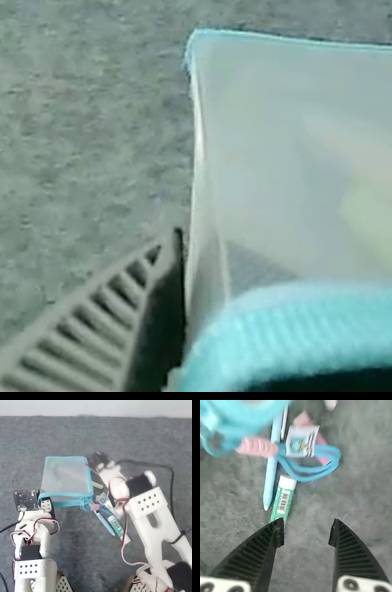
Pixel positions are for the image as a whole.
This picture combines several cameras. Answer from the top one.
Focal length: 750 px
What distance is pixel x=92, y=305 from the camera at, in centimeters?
11.3cm.

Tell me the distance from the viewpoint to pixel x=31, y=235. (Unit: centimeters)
23.6cm.

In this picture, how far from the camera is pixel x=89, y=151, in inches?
10.1in.

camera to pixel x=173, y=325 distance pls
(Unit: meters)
0.121m.

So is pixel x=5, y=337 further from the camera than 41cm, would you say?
Nope.

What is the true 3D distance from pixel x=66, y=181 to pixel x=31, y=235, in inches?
0.9in.

